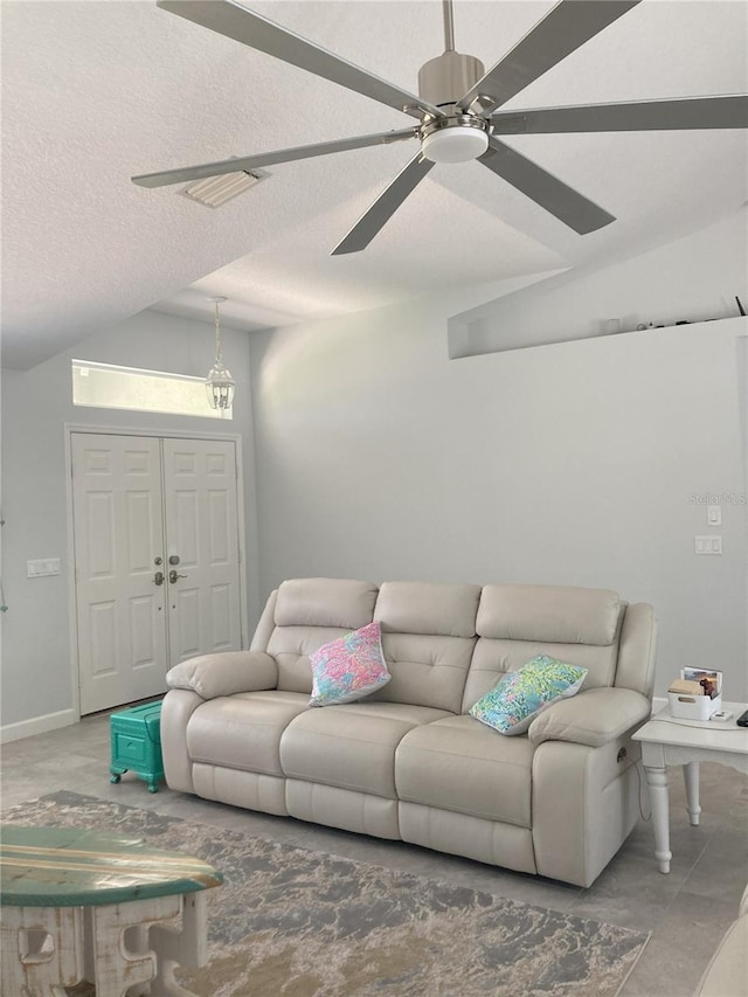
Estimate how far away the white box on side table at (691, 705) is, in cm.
309.2
